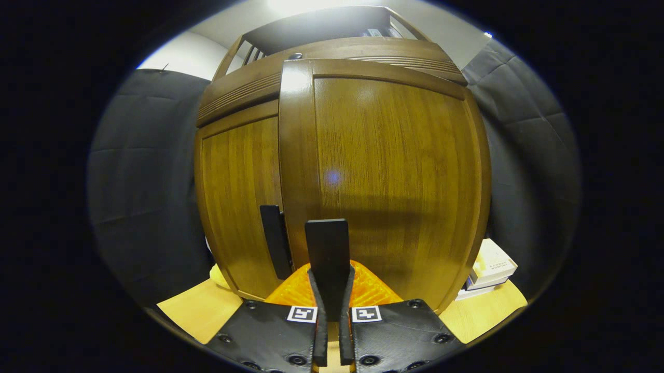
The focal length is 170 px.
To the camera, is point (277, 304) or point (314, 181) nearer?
point (277, 304)

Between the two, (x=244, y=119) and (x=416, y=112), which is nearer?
(x=416, y=112)

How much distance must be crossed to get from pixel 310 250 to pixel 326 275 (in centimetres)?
2.6

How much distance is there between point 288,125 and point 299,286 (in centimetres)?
18.6

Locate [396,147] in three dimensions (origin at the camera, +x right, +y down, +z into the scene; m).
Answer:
(0.081, -0.062, 0.196)

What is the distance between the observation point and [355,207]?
0.690 feet

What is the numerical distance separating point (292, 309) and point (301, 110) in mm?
216

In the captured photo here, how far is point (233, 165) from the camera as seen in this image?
0.825 feet

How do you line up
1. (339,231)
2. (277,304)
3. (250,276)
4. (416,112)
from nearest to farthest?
(277,304), (339,231), (416,112), (250,276)

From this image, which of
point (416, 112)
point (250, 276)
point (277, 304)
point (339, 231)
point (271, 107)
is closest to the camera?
point (277, 304)

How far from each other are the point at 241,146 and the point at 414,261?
0.355 metres

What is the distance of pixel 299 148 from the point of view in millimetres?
188

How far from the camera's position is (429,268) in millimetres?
217

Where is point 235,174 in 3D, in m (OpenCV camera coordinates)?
(-0.169, -0.030, 0.252)

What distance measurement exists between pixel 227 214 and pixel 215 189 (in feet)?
0.204

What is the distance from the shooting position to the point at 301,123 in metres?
0.183

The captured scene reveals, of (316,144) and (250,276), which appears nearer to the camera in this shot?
(316,144)

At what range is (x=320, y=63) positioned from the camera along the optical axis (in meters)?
0.173

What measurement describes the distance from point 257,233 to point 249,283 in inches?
6.77

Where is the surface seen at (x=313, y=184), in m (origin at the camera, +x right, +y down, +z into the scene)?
(-0.023, -0.008, 0.196)

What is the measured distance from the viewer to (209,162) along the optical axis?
265 millimetres

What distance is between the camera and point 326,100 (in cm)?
18.7

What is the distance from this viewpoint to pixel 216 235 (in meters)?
0.287
